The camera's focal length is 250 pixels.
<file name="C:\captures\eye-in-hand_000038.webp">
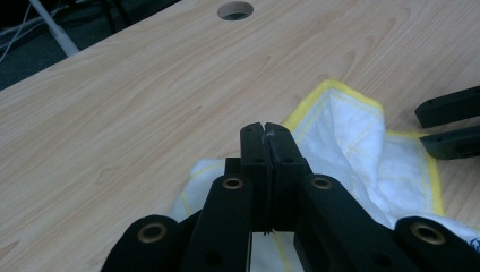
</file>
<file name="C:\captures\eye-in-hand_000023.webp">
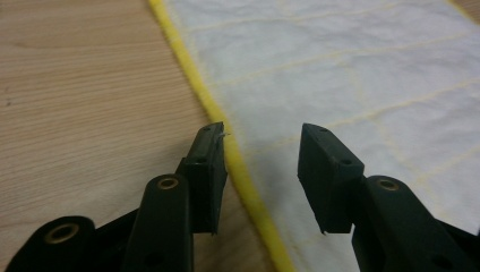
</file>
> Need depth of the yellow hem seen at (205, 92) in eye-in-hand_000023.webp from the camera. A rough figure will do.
The depth is 14 centimeters.
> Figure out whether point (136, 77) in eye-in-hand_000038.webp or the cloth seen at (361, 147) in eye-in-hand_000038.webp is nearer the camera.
The cloth seen at (361, 147) in eye-in-hand_000038.webp is in front.
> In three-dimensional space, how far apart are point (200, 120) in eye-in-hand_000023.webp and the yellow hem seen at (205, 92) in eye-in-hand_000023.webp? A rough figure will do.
It's about 2 centimeters.
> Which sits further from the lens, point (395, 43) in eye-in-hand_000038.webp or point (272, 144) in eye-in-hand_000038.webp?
Point (395, 43) in eye-in-hand_000038.webp, by depth.
